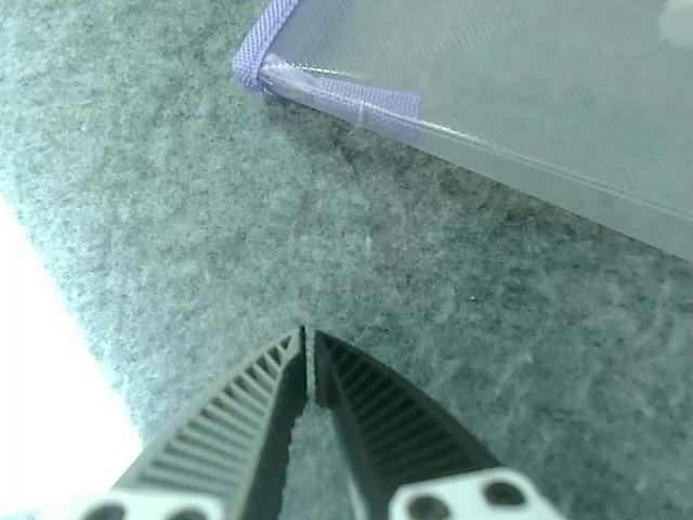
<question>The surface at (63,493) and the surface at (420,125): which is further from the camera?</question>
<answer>The surface at (420,125)</answer>
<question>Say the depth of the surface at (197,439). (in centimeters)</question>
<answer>Roughly 9.0cm</answer>
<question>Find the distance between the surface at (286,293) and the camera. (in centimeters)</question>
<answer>Roughly 16.2cm</answer>
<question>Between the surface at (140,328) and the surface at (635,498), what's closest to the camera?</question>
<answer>The surface at (635,498)</answer>
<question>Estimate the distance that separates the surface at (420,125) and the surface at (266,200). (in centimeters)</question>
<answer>Roughly 6.2cm</answer>
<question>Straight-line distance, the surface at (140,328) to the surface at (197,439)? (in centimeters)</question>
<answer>Roughly 8.3cm</answer>
